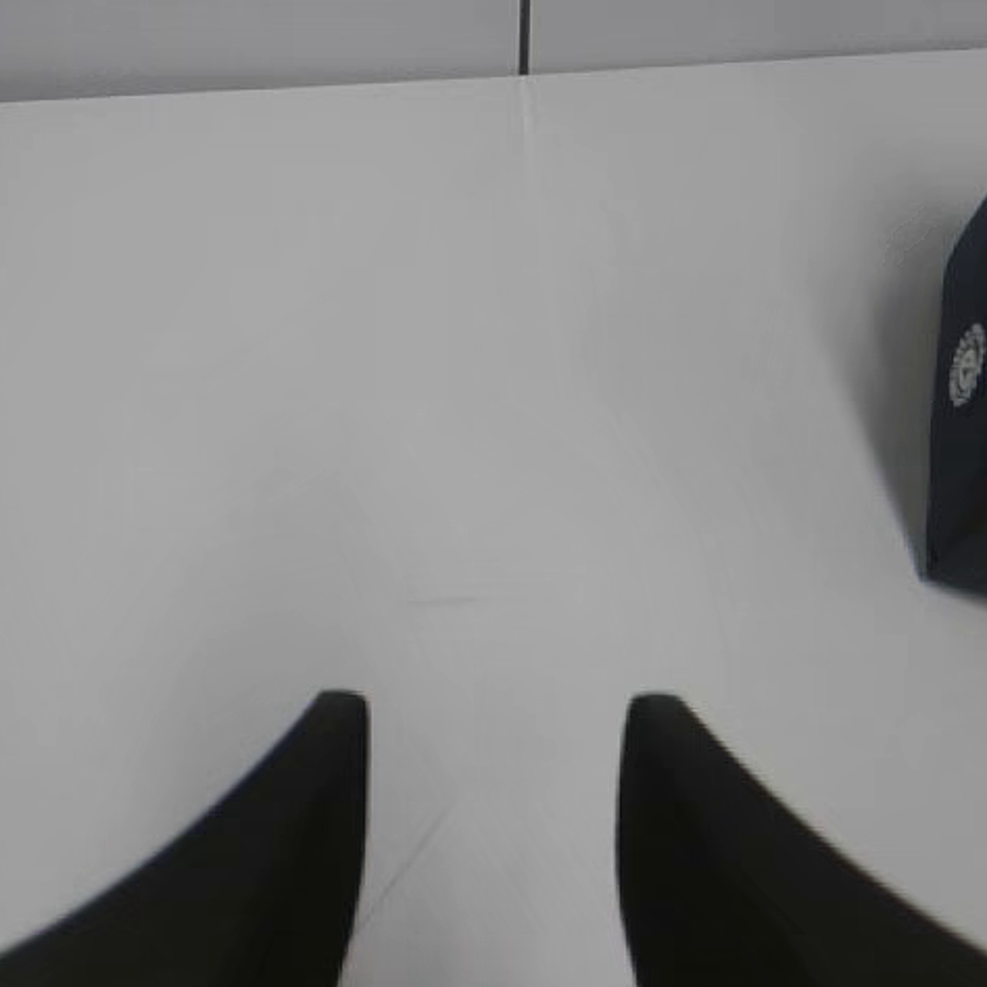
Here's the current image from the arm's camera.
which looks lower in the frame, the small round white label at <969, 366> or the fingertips The fingertips.
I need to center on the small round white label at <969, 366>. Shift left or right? Right.
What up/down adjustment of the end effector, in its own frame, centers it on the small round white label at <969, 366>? Down 36 mm.
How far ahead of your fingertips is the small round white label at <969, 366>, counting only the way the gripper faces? 307 mm.
